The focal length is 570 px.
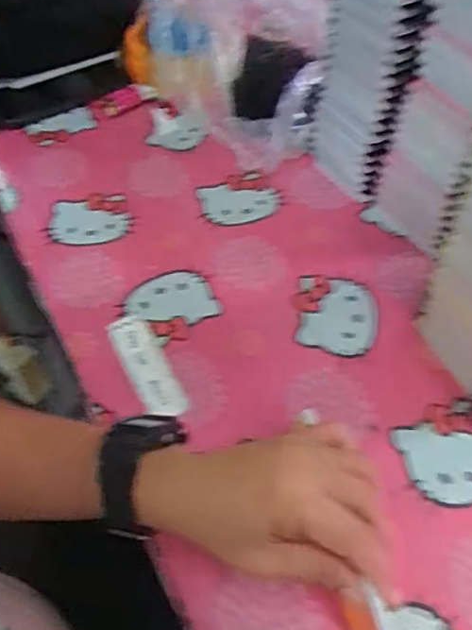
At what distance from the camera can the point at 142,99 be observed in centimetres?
68.4

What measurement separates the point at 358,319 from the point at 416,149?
16.3 centimetres

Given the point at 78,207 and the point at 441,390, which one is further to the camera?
the point at 78,207

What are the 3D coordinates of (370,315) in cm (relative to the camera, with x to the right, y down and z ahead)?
(11.7, 0.0, 49.9)

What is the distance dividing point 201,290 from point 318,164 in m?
0.208

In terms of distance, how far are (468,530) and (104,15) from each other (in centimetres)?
68.5

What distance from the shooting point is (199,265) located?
53.8 cm

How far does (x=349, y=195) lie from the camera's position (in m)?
0.587

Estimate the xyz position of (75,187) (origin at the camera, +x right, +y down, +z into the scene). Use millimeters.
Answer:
(-174, -138, 609)

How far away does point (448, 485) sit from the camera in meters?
0.407

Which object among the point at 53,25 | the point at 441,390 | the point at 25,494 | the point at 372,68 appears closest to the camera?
the point at 25,494

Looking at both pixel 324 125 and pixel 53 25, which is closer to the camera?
pixel 324 125

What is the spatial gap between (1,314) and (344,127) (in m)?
0.602

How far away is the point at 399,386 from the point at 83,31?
22.75 inches

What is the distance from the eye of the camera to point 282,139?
2.057ft

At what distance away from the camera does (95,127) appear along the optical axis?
0.671m

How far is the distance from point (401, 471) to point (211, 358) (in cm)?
16.9

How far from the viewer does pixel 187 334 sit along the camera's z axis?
490 millimetres

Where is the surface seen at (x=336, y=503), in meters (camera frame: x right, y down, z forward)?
(0.050, 0.093, 0.286)

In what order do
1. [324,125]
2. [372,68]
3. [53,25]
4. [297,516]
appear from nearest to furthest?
1. [297,516]
2. [372,68]
3. [324,125]
4. [53,25]

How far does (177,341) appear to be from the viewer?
1.591 feet

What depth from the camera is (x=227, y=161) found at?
2.020 ft

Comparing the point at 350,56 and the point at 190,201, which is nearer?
the point at 350,56
